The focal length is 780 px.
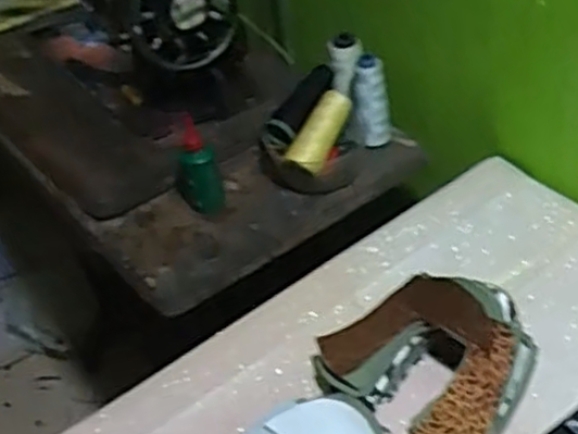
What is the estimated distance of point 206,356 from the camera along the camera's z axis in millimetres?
743

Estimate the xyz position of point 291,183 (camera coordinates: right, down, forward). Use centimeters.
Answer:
(0.5, -3.9, 94.1)

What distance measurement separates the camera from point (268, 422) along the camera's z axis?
1.999 ft

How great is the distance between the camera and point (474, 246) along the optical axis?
0.82 meters

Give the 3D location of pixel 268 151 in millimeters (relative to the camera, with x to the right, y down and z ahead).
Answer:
(-21, -74, 930)

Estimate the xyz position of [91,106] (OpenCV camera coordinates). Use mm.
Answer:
(-250, -140, 1076)

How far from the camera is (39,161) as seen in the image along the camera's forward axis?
3.348 ft

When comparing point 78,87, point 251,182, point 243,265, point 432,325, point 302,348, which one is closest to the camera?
point 432,325

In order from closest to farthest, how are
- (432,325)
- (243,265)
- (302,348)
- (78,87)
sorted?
(432,325) → (302,348) → (243,265) → (78,87)

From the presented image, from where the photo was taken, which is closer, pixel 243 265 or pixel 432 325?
pixel 432 325

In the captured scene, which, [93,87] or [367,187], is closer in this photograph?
[367,187]

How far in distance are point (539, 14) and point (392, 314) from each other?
34.5cm

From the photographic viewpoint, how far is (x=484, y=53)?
0.90 meters

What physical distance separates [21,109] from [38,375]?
0.82m

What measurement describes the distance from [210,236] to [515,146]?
0.38 meters

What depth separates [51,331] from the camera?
66.81 inches

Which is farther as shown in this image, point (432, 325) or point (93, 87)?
point (93, 87)

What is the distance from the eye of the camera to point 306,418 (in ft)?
1.97

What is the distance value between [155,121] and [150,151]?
62 millimetres

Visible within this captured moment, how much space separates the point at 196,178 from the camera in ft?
3.03

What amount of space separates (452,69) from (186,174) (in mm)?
335

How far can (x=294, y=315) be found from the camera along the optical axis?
0.77 m

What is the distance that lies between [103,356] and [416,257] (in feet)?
3.28
